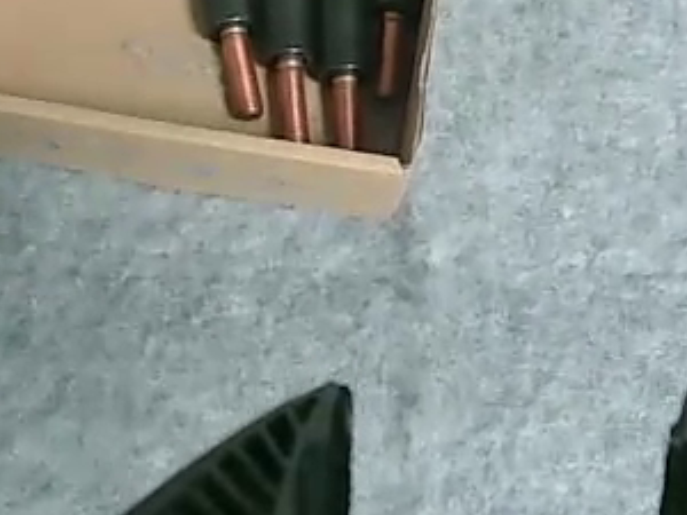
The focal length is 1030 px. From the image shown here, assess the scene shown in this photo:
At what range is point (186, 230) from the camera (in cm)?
34.0

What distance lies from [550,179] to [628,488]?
10.5 cm

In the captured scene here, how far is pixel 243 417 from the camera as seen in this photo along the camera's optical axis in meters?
0.325

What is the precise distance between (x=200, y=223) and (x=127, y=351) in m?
0.047

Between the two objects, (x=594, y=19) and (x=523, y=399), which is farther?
(x=594, y=19)

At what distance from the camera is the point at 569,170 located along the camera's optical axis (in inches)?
13.79

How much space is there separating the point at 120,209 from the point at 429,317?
0.106 metres

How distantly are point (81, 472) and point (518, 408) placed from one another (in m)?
0.135

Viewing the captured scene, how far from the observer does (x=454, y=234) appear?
0.342 m

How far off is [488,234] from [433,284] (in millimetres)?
26

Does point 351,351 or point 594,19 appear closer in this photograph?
point 351,351

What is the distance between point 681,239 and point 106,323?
0.191 metres

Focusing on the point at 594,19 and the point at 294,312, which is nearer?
the point at 294,312

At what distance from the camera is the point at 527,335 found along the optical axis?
33.5 cm

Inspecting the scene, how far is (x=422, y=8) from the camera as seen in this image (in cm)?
34.8

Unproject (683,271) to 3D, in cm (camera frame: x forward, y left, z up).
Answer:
(34.2, -11.5, -0.5)

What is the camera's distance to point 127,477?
1.048ft

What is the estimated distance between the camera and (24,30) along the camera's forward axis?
35.5 cm

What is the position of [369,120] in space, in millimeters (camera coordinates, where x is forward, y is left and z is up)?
(346, -9, 46)

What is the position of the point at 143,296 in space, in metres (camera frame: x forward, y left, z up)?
(0.334, 0.063, -0.012)

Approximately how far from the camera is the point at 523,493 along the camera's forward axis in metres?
0.322
